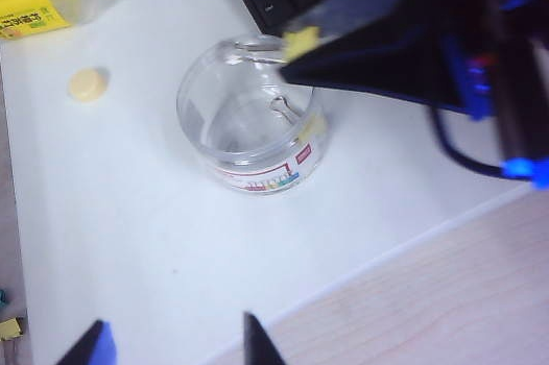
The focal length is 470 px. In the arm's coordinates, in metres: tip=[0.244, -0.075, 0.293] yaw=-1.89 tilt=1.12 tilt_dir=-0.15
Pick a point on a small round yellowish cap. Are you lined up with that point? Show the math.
Small round yellowish cap: pixel (88, 83)
Going straight down, the gripper lands: below the image
Offset right in the image ≈ -0.193 m
Offset up in the image ≈ 0.271 m
Image right, in the arm's axes = (cos(yaw), sin(yaw)) = (cos(-1.89), sin(-1.89)) = (-0.314, -0.949)
Image up, in the arm's axes = (-sin(yaw), cos(yaw)) = (0.949, -0.314)
Move = offset right · image right + offset up · image up = -0.193 · (-0.314, -0.949) + 0.271 · (0.949, -0.314) = (0.318, 0.098) m
Goal = tip + move = (0.244, -0.075) + (0.318, 0.098) = (0.562, 0.023) m
Distance to move = √(0.318² + 0.098²) = 0.333 m
Lined up (within 0.02 m)? 0.333 ≥ 0.02, so no
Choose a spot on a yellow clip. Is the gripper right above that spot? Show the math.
Yellow clip: pixel (4, 331)
Going straight down, the gripper lands: below the image
Offset right in the image ≈ -0.281 m
Offset up in the image ≈ 0.070 m
Image right, in the arm's axes = (cos(yaw), sin(yaw)) = (cos(-1.89), sin(-1.89)) = (-0.314, -0.949)
Image up, in the arm's axes = (-sin(yaw), cos(yaw)) = (0.949, -0.314)
Move = offset right · image right + offset up · image up = -0.281 · (-0.314, -0.949) + 0.070 · (0.949, -0.314) = (0.155, 0.245) m
Goal = tip + move = (0.244, -0.075) + (0.155, 0.245) = (0.399, 0.170) m
Distance to move = √(0.155² + 0.245²) = 0.290 m
Lined up (within 0.02 m)? 0.290 ≥ 0.02, so no
